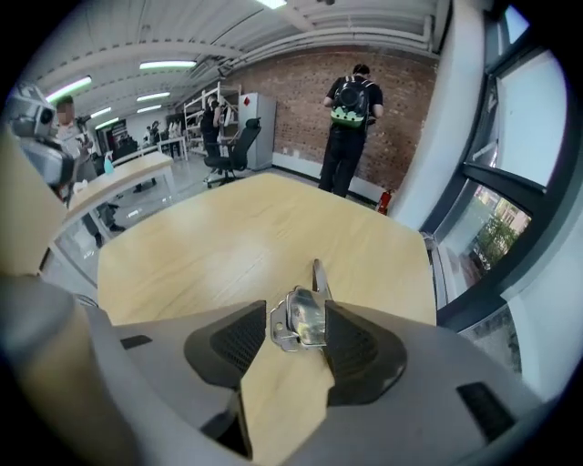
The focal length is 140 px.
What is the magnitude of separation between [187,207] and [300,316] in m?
0.371

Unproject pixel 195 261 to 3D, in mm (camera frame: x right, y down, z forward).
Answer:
(-163, 50, 200)

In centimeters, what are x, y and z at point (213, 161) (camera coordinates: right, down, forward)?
(-114.0, -101.8, 169.7)

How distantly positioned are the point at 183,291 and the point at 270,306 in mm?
129

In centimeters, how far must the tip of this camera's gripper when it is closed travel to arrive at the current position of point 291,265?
11.4

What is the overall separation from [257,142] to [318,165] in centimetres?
130.9

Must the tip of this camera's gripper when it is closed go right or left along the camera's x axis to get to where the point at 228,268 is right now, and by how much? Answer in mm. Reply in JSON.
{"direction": "left", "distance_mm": 95}

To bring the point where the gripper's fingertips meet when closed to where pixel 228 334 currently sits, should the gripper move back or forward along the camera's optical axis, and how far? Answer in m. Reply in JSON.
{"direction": "back", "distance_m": 0.046}

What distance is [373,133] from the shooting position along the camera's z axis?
5.475ft

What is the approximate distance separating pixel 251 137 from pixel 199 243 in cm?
207.1

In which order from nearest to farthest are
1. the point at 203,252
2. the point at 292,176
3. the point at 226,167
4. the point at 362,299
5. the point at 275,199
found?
the point at 362,299
the point at 203,252
the point at 275,199
the point at 226,167
the point at 292,176

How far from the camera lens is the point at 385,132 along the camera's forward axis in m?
1.554

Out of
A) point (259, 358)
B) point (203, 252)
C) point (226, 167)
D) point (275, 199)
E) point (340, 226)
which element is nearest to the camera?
point (259, 358)

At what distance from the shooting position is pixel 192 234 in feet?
0.806

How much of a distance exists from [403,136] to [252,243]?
8.190 ft

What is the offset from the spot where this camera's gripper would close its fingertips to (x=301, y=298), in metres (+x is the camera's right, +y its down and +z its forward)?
(0.018, 0.024, 0.042)

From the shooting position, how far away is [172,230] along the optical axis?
244 mm

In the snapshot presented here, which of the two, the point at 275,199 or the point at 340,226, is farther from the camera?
the point at 275,199

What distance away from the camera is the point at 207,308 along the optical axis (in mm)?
150

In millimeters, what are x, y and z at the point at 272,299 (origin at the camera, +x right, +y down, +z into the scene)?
(-27, 92, 173)

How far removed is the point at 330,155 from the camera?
140.6 cm

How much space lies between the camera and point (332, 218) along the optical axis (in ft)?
1.126

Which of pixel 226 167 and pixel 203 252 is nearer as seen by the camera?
pixel 203 252

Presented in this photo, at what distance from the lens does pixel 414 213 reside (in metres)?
0.990

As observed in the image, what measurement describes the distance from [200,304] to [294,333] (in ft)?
0.419

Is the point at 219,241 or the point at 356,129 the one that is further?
the point at 356,129

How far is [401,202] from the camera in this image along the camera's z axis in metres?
1.156
